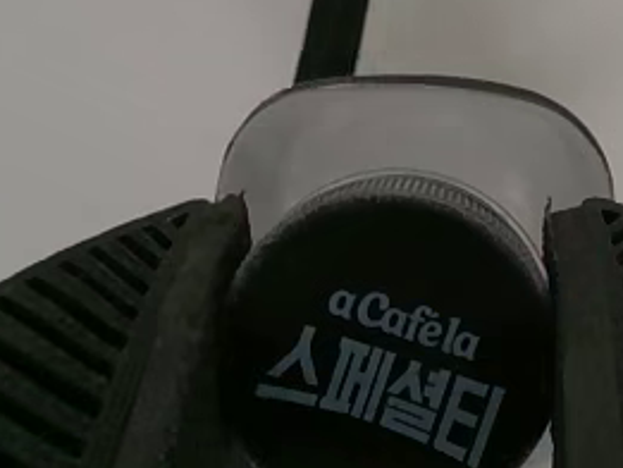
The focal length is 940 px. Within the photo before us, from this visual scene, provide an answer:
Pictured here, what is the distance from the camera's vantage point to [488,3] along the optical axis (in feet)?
0.978

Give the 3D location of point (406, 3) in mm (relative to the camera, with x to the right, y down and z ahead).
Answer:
(31, -75, 303)

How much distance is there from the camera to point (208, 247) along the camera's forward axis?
0.110 m

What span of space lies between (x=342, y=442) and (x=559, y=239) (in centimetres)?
3.3

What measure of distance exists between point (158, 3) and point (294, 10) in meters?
0.045

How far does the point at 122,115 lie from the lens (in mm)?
320

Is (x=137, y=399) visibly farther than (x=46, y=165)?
No

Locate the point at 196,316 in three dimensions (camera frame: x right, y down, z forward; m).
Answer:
(-0.011, 0.008, 0.099)

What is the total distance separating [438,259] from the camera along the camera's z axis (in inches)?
3.83

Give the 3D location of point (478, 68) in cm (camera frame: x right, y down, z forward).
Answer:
(5.4, -5.4, 29.9)

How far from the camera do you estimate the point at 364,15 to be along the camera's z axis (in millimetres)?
305

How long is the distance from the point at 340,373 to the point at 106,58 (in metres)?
0.241

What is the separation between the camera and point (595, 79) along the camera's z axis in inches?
11.52

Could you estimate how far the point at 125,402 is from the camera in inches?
3.43

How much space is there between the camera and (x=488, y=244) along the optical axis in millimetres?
96

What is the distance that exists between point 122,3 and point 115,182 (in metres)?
0.059

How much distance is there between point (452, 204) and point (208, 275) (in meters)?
0.028

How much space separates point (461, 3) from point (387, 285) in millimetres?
220

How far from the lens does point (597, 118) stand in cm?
29.3
